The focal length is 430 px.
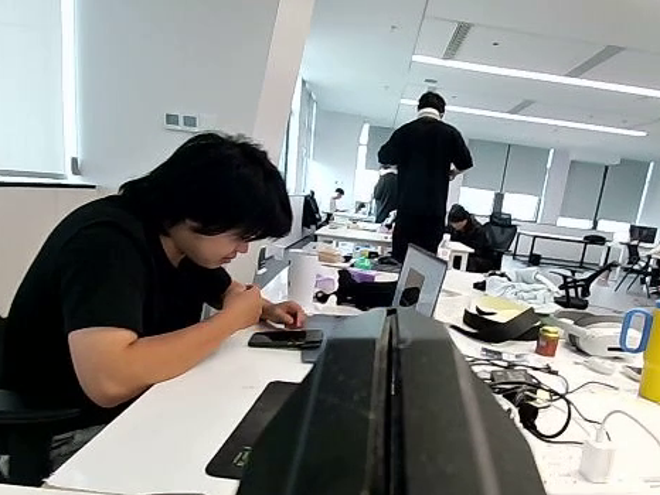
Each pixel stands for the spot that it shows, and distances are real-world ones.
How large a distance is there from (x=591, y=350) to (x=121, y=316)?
1065 mm

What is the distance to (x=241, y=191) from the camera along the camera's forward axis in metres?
0.843

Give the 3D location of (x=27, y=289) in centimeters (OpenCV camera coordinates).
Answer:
(-52.5, 7.8, 83.1)

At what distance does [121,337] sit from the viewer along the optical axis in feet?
2.413

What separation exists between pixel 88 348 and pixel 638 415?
971mm

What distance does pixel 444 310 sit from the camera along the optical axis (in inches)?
51.18

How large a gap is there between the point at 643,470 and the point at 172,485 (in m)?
0.646

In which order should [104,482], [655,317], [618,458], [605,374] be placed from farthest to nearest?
[605,374]
[655,317]
[618,458]
[104,482]

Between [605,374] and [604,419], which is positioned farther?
[605,374]

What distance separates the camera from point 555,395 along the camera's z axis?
0.784m

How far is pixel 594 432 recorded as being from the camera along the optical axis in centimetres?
65.5

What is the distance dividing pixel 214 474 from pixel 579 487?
450mm

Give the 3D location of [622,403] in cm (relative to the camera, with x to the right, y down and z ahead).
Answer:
(58.7, 31.3, 77.2)

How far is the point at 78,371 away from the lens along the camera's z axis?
0.723 meters

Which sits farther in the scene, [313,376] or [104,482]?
[104,482]

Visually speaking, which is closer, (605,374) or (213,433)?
(213,433)

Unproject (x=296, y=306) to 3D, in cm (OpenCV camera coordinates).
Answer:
(-8.1, 14.8, 107.8)

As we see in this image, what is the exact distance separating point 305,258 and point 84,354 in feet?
2.104

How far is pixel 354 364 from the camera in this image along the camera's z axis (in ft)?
0.231

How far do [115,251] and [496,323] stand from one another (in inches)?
35.44

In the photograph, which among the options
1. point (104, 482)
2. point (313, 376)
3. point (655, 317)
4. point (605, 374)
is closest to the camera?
point (313, 376)

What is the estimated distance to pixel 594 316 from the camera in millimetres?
1088

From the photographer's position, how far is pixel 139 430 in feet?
1.988
